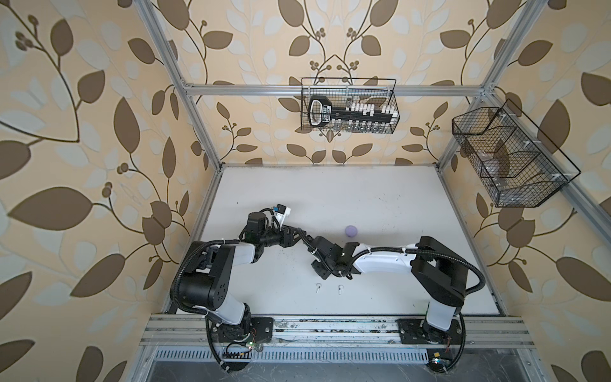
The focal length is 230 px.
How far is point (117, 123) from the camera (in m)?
0.641
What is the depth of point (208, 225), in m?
1.020
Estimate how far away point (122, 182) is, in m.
0.665
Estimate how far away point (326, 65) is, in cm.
87.2
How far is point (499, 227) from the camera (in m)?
0.881
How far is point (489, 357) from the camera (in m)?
0.709
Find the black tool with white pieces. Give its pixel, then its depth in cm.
(322, 111), 84.7 cm
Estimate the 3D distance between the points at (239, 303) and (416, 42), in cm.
100.8
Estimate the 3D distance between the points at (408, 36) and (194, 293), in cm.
97.3
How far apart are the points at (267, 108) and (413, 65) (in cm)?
59.9
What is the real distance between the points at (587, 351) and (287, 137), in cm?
117.7
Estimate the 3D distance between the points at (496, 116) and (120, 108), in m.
1.211
